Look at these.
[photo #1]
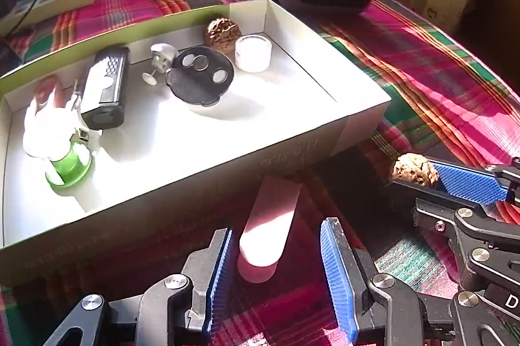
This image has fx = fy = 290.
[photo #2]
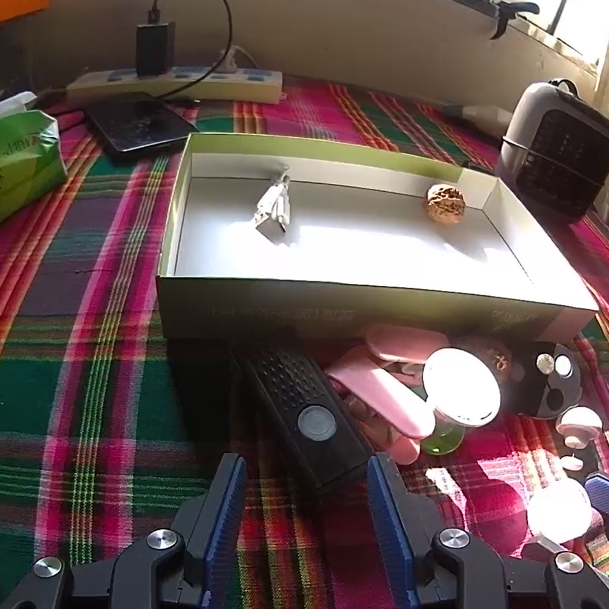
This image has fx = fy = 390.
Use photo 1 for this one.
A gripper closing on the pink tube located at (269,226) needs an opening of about 2 centimeters.
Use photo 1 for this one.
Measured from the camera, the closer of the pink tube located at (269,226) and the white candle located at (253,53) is the pink tube.
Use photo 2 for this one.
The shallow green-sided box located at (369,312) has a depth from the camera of 17 centimeters.
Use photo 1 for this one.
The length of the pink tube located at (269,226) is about 5 centimeters.
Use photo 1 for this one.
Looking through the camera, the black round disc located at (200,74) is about 18 centimeters away.
